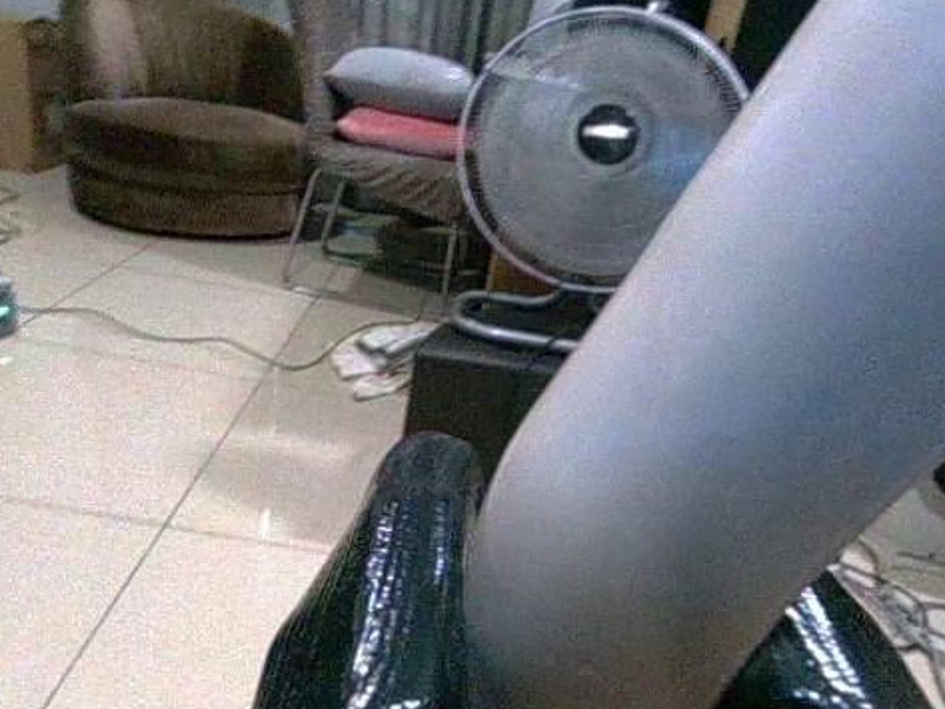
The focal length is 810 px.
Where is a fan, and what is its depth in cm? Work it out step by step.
Pixel: (598, 112)
Edge pixels: (454, 322), (662, 14)
Size in the image = √((662 − 454)² + (322 − 14)²) = 372 px
True size ≈ 51.1 cm
Distance = focal length × true size / size in the image = 810 × 51.1 / 372 = 111.3 cm
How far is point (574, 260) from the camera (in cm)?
112.2
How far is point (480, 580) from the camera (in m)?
0.06
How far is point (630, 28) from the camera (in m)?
1.10
